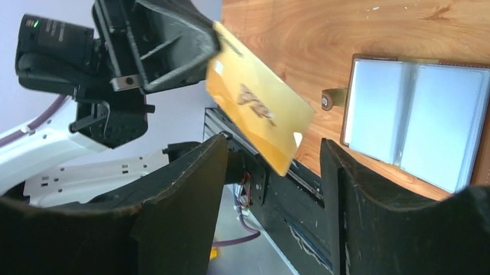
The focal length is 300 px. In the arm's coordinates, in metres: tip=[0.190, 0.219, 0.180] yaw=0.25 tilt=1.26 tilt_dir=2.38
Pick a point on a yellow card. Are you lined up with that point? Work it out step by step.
Yellow card: pixel (269, 112)
Going straight down, the gripper lands at: (294, 141)
Offset right in the image ~ -0.014 m
Offset up in the image ~ 0.015 m
Image right, in the arm's axes = (cos(yaw), sin(yaw)) = (cos(0.25), sin(0.25)) = (0.969, 0.247)
Image up, in the arm's axes = (-sin(yaw), cos(yaw)) = (-0.247, 0.969)
Move = offset right * image right + offset up * image up = -0.014 * (0.969, 0.247) + 0.015 * (-0.247, 0.969) = (-0.017, 0.011) m
Target = tip + move = (0.190, 0.219) + (-0.017, 0.011) = (0.173, 0.230) m
Distance to move = sqrt((-0.017)**2 + 0.011**2) = 0.02025 m
Lined up (within 0.02 m)? 0.02025 >= 0.02, so no
